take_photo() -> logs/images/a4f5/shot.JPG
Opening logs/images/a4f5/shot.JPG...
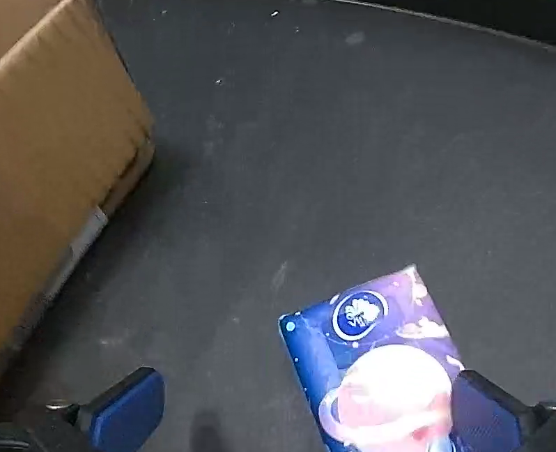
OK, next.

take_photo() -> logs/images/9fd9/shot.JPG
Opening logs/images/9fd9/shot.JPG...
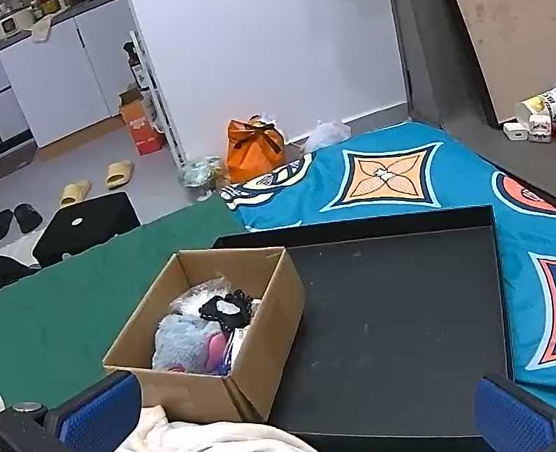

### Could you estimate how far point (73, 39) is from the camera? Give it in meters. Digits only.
2.594

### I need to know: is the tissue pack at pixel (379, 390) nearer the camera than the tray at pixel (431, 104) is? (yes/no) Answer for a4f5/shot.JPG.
Yes.

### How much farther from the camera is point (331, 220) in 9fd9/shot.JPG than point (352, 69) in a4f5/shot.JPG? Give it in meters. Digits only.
0.540

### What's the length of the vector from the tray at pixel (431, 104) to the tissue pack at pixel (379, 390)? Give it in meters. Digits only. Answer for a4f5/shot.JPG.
0.141

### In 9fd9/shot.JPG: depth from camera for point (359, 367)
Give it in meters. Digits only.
0.542

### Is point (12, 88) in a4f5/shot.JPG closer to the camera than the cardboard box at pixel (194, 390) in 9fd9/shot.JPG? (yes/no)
Yes.

